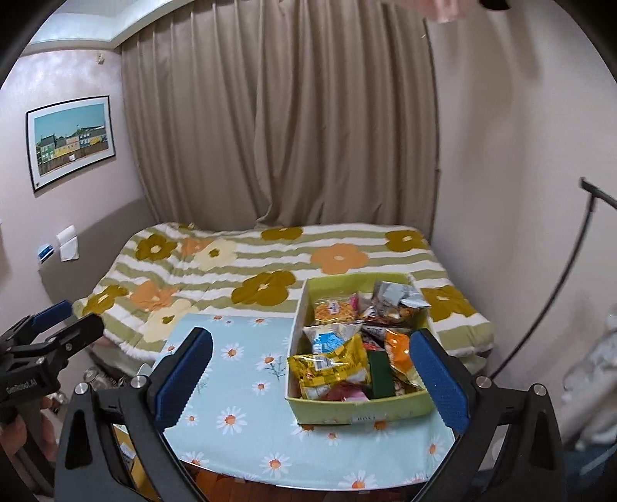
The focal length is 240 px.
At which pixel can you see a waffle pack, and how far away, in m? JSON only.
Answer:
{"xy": [334, 309], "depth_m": 0.482}

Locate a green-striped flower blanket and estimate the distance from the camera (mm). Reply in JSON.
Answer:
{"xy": [270, 270], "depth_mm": 1148}

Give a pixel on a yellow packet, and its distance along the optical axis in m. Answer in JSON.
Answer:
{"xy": [328, 365], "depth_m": 0.314}

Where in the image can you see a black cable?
(551, 301)

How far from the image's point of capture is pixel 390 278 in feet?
1.745

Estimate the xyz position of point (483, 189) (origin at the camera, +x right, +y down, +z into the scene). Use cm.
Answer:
(77.1, -33.2, 80.5)

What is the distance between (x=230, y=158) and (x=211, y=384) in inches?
56.07

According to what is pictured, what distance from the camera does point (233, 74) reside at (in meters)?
1.098

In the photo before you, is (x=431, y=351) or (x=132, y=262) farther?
(x=132, y=262)

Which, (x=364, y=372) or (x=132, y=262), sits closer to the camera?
(x=364, y=372)

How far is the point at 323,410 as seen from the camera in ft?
0.984

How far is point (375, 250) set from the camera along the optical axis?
1208mm

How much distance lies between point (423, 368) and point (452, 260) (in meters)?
1.317

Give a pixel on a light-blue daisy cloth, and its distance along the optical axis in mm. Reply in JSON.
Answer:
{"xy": [239, 371], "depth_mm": 475}

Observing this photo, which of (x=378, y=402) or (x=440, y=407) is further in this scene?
(x=378, y=402)

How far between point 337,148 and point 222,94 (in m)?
0.843

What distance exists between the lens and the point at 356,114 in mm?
1200

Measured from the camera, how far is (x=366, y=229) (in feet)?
4.596

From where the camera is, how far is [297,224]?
1653mm

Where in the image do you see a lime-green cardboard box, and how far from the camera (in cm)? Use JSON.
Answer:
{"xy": [359, 412], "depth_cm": 29.8}

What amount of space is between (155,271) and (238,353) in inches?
36.89

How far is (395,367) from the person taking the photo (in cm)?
34.7

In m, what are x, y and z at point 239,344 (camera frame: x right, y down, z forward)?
(-0.174, 0.199, 0.544)
